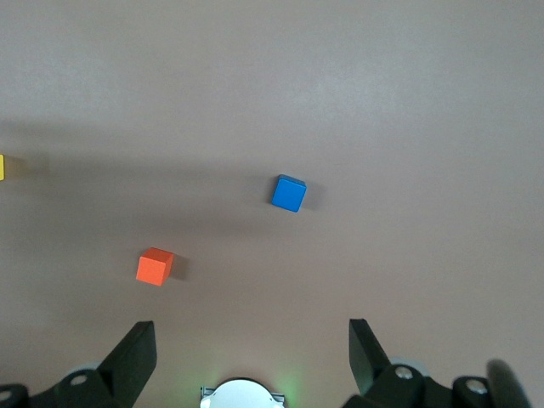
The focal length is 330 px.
(1) What is the depth value of pixel 260,179?
Solution: 61.8 cm
(2) What is the depth value of pixel 266,289?
Solution: 67.1 cm
(3) What is the depth value of pixel 339,336?
Solution: 69.1 cm
(4) What is the depth value of pixel 138,60?
Solution: 57.4 cm
